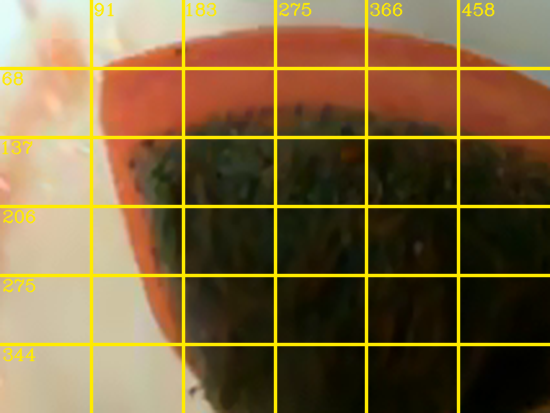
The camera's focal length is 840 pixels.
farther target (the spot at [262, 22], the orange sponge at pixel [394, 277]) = the spot at [262, 22]
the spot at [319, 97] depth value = 0.08 metres
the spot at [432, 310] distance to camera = 0.08 metres
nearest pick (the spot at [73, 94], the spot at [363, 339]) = the spot at [363, 339]
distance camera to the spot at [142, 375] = 0.11 metres
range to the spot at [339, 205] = 0.08 metres
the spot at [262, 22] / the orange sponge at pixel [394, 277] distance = 0.04 metres
